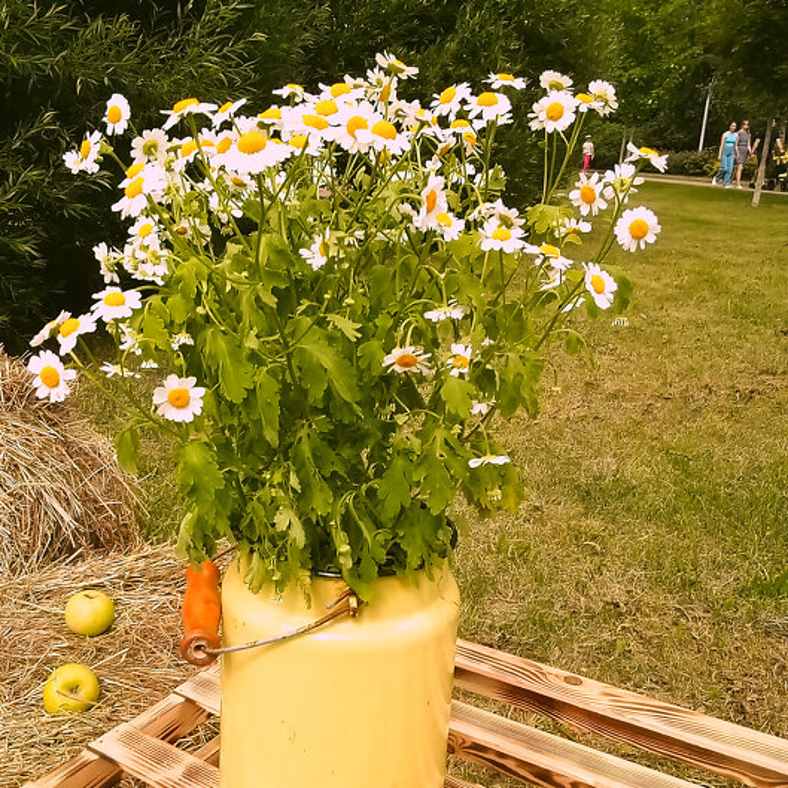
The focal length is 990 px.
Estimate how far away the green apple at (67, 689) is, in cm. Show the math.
Endpoints: (42, 691), (99, 690)
Actual size: about 10.9 cm
Size in the image = sqrt((99 - 42)^2 + (691 - 690)^2) = 57 px
Depth = focal length * actual size / size in the image = 990 * 10.9 / 57 = 189.3 cm
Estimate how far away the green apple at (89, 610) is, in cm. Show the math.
Endpoints: (63, 613), (115, 613)
Actual size: about 11.0 cm
Size in the image = 115 - 63 = 52 px
Depth = focal length * actual size / size in the image = 990 * 11.0 / 52 = 209.4 cm
